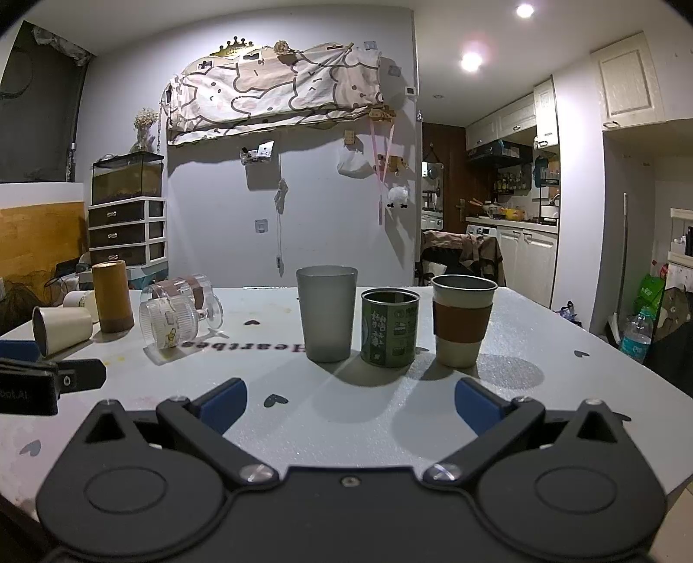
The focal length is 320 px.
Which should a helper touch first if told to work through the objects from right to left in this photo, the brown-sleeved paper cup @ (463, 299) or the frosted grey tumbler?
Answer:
The brown-sleeved paper cup.
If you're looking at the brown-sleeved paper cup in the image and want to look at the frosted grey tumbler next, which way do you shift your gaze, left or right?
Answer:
Left.
